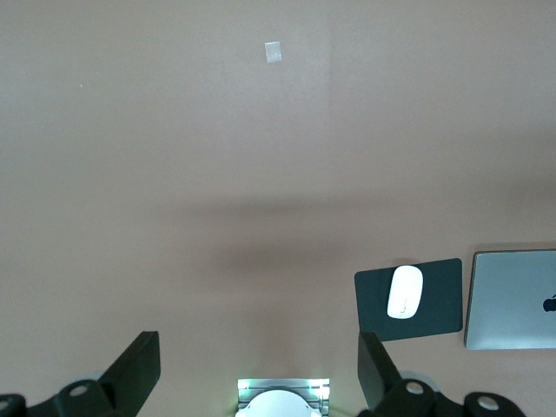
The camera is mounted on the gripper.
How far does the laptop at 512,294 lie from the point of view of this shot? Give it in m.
roughly 0.646 metres
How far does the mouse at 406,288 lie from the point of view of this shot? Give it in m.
roughly 0.640 metres
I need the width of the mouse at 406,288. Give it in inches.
roughly 2.4 inches
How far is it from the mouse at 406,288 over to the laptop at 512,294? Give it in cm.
roughly 21.2 centimetres
